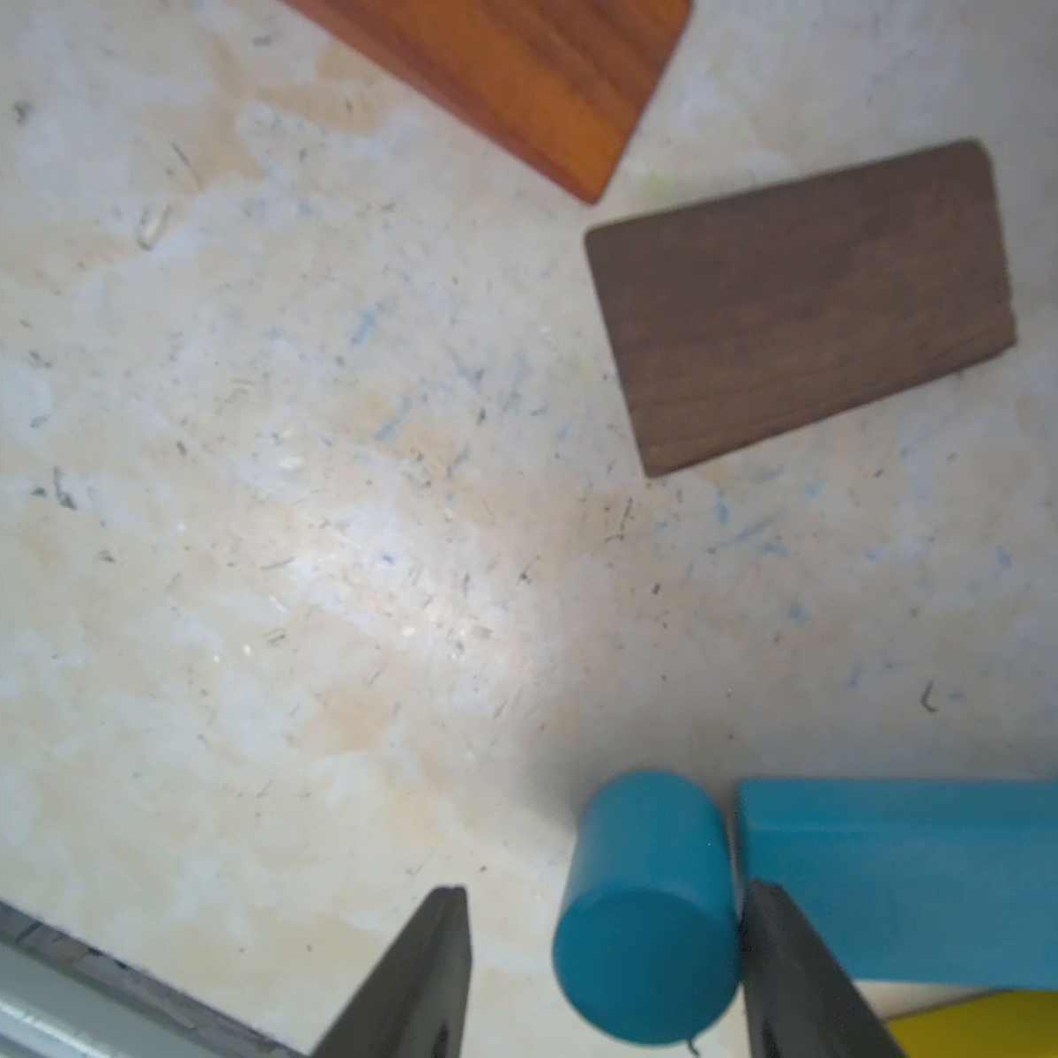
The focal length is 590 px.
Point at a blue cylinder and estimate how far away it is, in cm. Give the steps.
Position in the image: (646, 906)
Endpoints: (563, 910), (734, 905)
Size in the image = √((734 - 563)² + (910 - 905)²) = 171 px
Actual size ≈ 2.6 cm
Depth = focal length × actual size / size in the image = 590 × 2.6 / 171 = 9.0 cm
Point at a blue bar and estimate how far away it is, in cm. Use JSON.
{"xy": [1030, 884], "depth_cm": 9.6}
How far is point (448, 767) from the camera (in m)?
0.117
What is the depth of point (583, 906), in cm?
8.8
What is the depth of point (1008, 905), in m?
0.097
